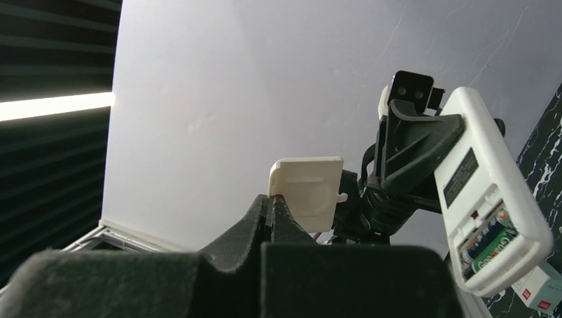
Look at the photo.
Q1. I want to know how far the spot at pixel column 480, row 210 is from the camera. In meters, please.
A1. 0.149 m, roughly.

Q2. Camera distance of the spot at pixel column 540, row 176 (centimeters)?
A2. Its depth is about 53.0 cm.

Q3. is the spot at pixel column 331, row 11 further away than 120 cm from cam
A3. No.

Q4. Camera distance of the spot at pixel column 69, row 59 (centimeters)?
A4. Somewhere near 205.6 cm.

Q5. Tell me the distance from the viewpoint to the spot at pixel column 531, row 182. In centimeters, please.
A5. Close to 54.5 cm.

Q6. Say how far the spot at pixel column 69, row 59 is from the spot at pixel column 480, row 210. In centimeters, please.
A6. Best guess: 253.7 cm.

